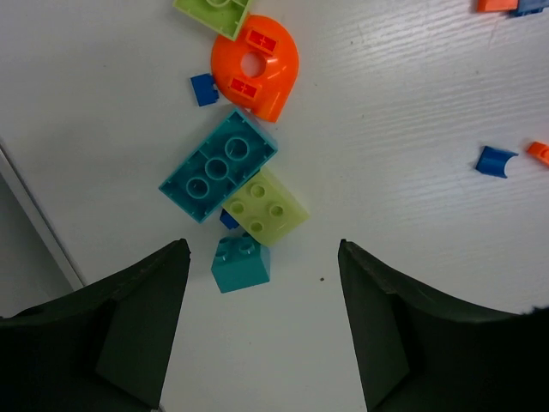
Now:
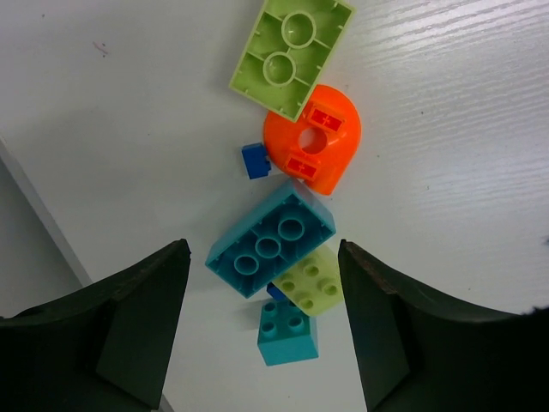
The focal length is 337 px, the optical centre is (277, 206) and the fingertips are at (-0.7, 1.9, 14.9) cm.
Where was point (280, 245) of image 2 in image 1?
[228, 166]
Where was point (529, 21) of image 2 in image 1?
out of view
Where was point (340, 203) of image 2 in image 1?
[285, 133]
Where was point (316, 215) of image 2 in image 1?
[259, 133]
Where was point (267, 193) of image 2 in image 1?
[216, 122]
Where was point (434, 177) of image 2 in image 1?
[369, 104]
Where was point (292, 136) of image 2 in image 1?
[235, 61]
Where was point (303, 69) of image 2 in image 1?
out of view
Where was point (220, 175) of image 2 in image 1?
[172, 106]
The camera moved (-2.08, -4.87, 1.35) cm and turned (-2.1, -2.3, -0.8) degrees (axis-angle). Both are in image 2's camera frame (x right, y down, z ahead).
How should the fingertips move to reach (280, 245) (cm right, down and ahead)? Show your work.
In image 1: (228, 166)
Lens distortion: small
With the camera's turn undone = (228, 166) rotated by (2.1, 2.3, 0.8) degrees = (242, 153)
Parallax in y = 153 - 245 = -92 px
Pixels from centre = 153 - 206 = -53 px
Depth = (focal length * move down - pixels from centre * move ahead) / parallax = (337 * (-4.87) - (-53) * 1.35) / (-92) = (-1641.19 - (-71.55)) / (-92) = -1569.64 / (-92) = 17.1 cm
Right of the camera = (x - centre x) * depth / focal length = (280 - 277) * 17.1 / 337 = 0.2 cm
Down from the camera = (y - centre y) * depth / focal length = (245 - 206) * 17.1 / 337 = 2.0 cm
Offset = (right, down, depth) - fingertips = (0.2, 2.0, 17.1) - (-0.7, 1.9, 14.9) = (0.9, 0.1, 2.2) cm
Between the fingers? maybe
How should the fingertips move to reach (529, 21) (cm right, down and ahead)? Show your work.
In image 1: out of view, so can't triangulate
Depth by eye: about 14.0 cm
Right of the camera = (x - centre x) * depth / focal length = (529 - 277) * 14.0 / 337 = 10.5 cm
Down from the camera = (y - centre y) * depth / focal length = (21 - 206) * 14.0 / 337 = -7.7 cm
Offset = (right, down, depth) - fingertips = (10.5, -7.7, 14.0) - (-0.7, 1.9, 14.9) = (11.2, -9.6, -0.9) cm
Between the fingers? no
